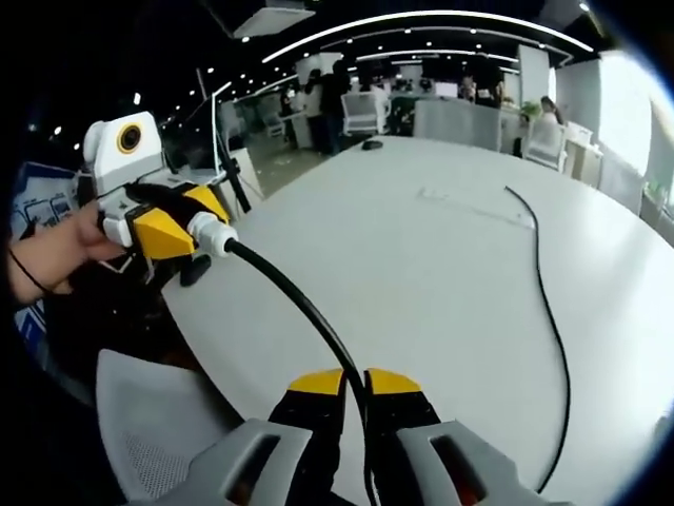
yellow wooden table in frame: 0
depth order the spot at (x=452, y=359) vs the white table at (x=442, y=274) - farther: the white table at (x=442, y=274)
